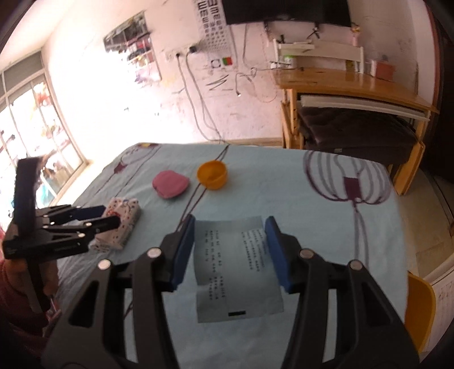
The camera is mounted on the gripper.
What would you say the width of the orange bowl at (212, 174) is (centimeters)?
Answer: 4.2
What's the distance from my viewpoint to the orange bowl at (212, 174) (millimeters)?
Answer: 243
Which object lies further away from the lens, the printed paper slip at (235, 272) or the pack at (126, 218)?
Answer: pack
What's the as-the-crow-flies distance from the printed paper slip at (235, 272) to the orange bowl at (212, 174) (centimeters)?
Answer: 16.6
